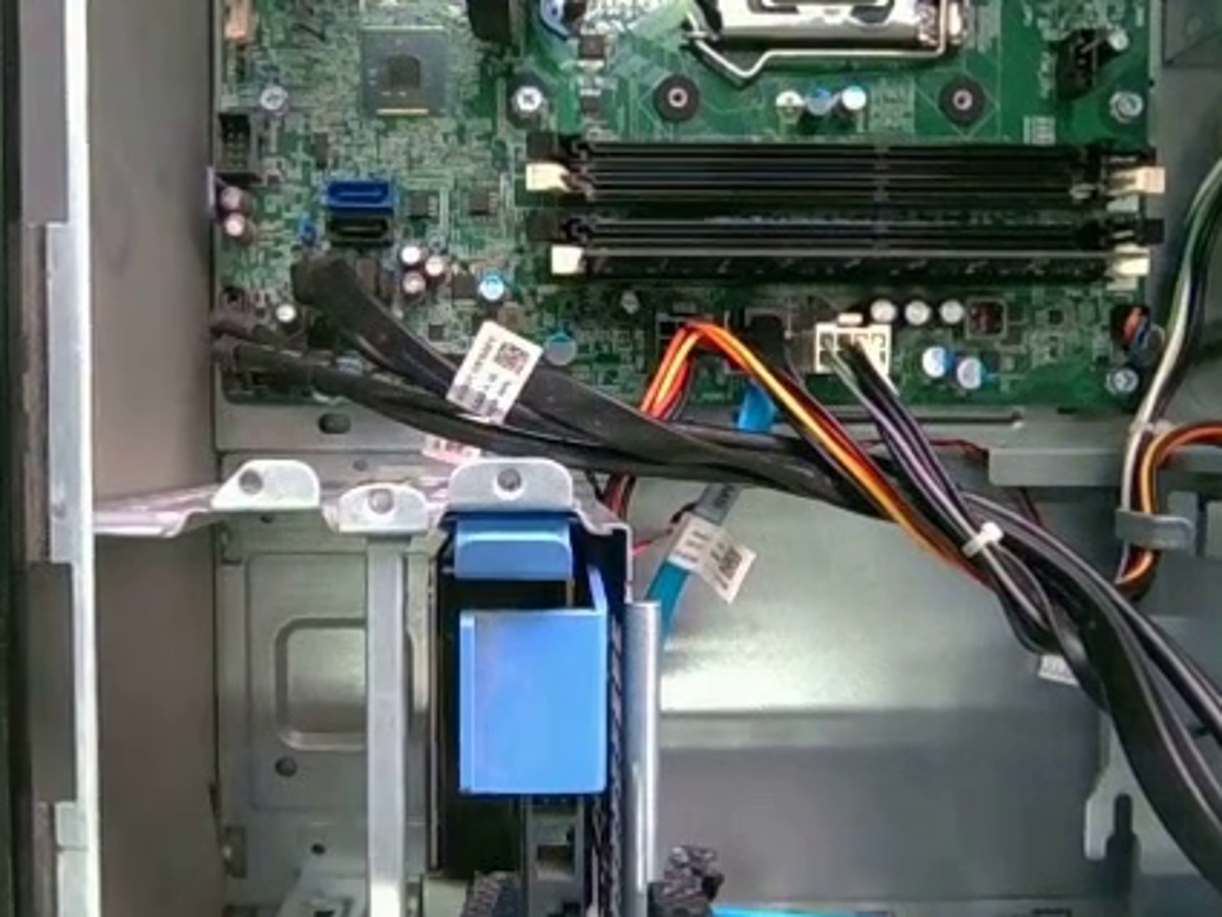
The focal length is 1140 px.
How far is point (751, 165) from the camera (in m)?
0.290
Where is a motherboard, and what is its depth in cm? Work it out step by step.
Pixel: (613, 61)
Opposite edges: (219, 93), (1145, 93)
Size in pixels = 1145 − 219 = 926 px
True size ≈ 24.4 cm
Depth = focal length × true size ÷ size in pixels = 1140 × 24.4 ÷ 926 = 30.0 cm
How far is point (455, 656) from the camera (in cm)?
16.4
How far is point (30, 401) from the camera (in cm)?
14.5
